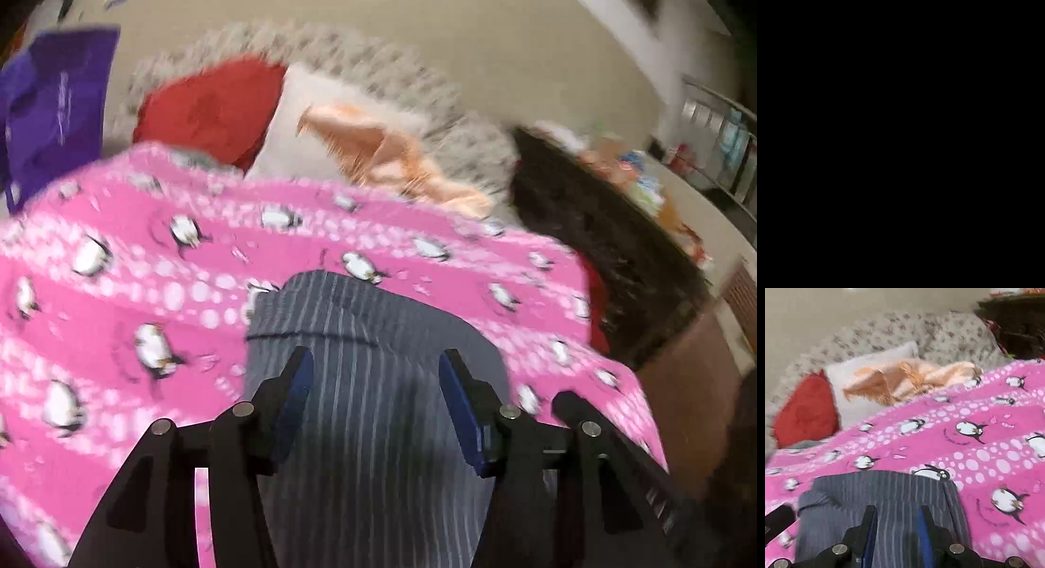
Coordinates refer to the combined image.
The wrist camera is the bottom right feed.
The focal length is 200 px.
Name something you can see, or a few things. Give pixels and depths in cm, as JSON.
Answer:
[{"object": "orange fringed cloth", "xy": [908, 379], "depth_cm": 66.5}, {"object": "white pillow", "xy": [845, 375], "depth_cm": 76.4}, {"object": "red cushion", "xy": [806, 414], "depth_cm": 80.5}]

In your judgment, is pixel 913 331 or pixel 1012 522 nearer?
pixel 1012 522

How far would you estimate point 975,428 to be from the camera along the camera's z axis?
323 millimetres

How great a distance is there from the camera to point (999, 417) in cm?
32.3

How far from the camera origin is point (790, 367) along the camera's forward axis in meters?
0.912

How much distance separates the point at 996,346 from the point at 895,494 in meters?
0.912

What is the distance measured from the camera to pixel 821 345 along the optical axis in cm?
86.6

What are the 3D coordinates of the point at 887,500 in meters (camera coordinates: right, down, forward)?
(-0.021, 0.088, 0.225)

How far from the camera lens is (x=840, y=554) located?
0.207 ft

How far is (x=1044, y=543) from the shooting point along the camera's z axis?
0.156 meters

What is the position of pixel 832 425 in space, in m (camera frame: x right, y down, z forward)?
(-0.314, -0.015, 0.816)

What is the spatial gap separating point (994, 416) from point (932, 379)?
0.319m

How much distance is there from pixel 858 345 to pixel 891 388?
0.350 m

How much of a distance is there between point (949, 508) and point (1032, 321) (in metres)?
0.869

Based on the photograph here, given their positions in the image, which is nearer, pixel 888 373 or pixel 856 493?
pixel 856 493

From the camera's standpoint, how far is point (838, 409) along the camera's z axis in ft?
2.648

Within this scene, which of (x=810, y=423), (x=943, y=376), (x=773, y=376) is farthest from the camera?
(x=773, y=376)

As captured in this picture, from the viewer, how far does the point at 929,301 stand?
90.3cm
